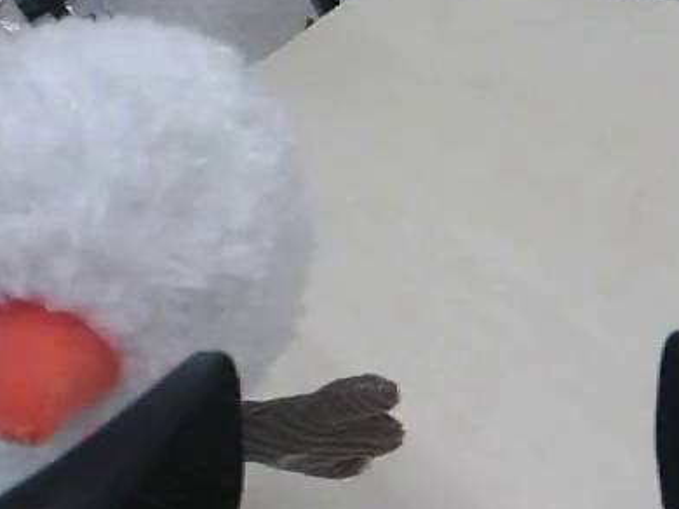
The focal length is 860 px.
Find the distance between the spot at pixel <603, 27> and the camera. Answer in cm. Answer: 56.0 centimetres, roughly.
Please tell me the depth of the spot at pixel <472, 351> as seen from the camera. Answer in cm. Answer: 40.6 centimetres or so.
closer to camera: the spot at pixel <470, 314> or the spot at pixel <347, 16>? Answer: Closer: the spot at pixel <470, 314>
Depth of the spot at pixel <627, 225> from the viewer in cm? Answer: About 42.0 centimetres.
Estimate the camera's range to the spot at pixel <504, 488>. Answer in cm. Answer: The depth is 34.6 centimetres.
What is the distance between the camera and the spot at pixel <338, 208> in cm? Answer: I'd say 54.2 centimetres.
